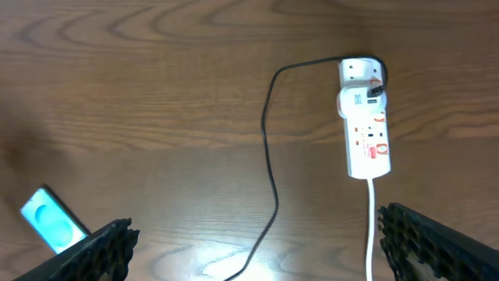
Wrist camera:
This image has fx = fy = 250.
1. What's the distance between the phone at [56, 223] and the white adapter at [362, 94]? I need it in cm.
Just about 60.3 cm.
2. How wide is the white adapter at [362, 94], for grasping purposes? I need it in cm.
6.9 cm
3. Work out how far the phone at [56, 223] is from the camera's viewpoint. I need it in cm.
Depth: 48.5 cm.
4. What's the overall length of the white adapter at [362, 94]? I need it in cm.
It measures roughly 20.2 cm.
